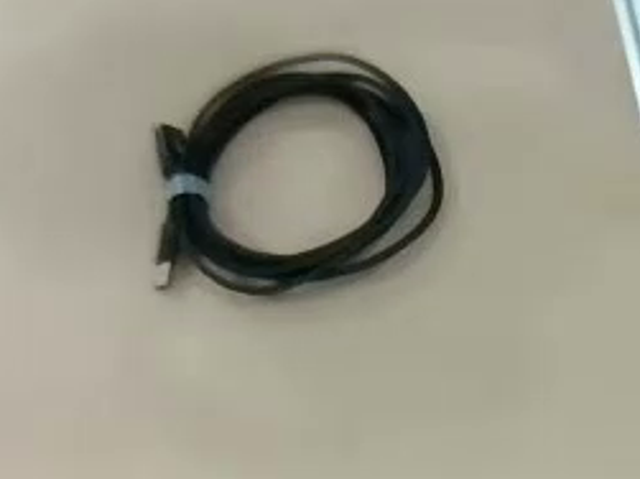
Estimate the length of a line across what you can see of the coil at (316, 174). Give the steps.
Real span ≈ 14.3 cm
Opposite edges: (161, 174), (439, 174)
Apparent span = 439 − 161 = 278 px
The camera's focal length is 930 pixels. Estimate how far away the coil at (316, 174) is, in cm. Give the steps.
Depth = focal length × real span ÷ apparent span = 930 × 14.3 ÷ 278 = 47.8 cm
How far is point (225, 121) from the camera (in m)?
0.471
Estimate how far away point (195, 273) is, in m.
0.450
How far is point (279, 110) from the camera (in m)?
0.483
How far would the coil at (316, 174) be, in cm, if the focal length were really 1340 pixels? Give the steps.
Depth = focal length × real span ÷ apparent span = 1340 × 14.3 ÷ 278 = 68.9 cm
